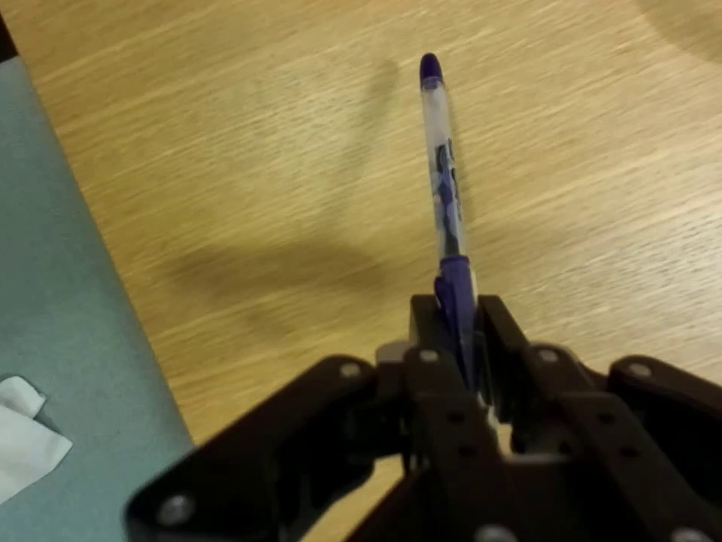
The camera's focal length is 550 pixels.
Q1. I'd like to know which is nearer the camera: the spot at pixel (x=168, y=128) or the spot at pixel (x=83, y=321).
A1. spot at pixel (x=168, y=128)

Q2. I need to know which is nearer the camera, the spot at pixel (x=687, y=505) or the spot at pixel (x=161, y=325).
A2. spot at pixel (x=687, y=505)

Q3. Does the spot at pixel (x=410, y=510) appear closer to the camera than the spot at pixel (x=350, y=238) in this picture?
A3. yep

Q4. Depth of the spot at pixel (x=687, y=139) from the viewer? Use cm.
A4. 22.2

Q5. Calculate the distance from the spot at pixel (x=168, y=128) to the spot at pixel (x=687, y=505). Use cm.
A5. 22.7

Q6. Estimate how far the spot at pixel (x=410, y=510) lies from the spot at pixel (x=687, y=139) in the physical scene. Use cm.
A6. 20.4

